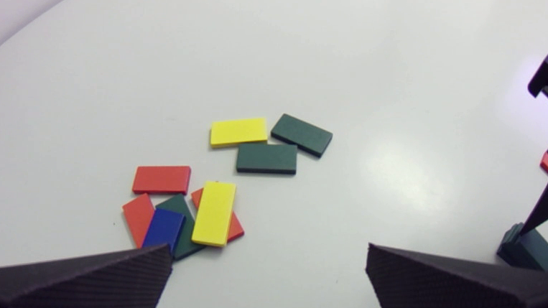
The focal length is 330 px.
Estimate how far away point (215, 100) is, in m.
0.269
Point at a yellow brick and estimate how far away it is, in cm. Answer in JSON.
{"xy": [238, 132], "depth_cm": 24.2}
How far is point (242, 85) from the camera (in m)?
0.277
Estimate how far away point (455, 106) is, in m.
0.254
